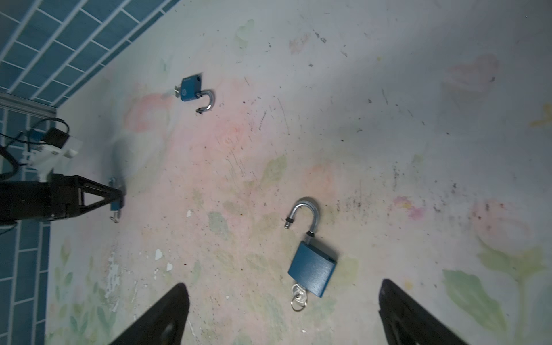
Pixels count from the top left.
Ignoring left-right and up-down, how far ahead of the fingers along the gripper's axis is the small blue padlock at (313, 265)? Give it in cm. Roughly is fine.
9 cm

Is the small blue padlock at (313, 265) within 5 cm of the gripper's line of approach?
no

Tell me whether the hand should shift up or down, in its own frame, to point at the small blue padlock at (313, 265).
down

